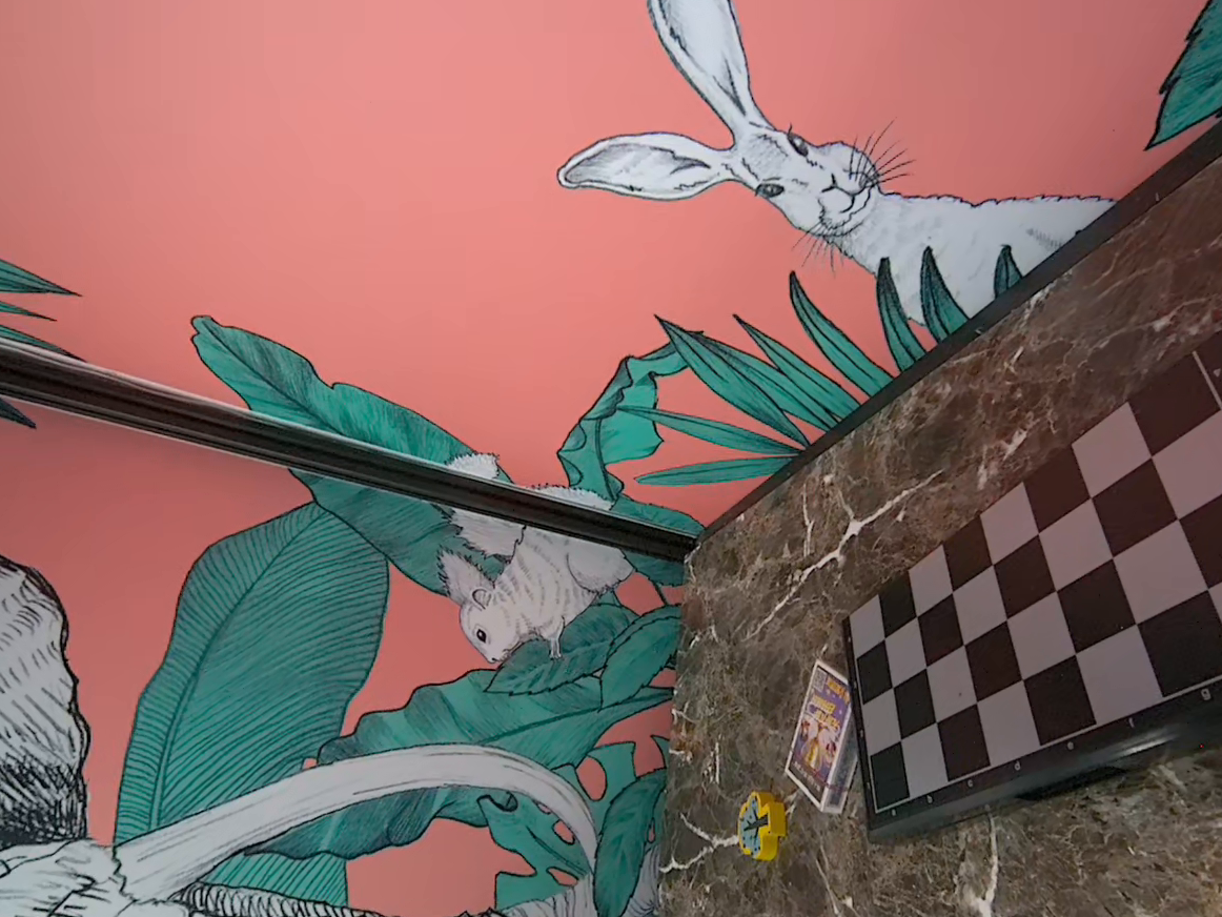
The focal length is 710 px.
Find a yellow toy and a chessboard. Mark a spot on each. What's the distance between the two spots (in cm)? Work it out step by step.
Yellow toy: pixel (760, 824), depth ≈ 58.2 cm
Chessboard: pixel (1154, 605), depth ≈ 30.2 cm
Offset in the image plane ≈ 23.7 cm
Depth offset = 58.2 - 30.2 = 28.0 cm
Distance = sqrt(offset in the image plane^2 + depth offset^2) = sqrt(23.7^2 + 28.0^2) = 36.7 cm
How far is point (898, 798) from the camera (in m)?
0.422
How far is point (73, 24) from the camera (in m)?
0.406
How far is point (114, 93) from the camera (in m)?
0.443
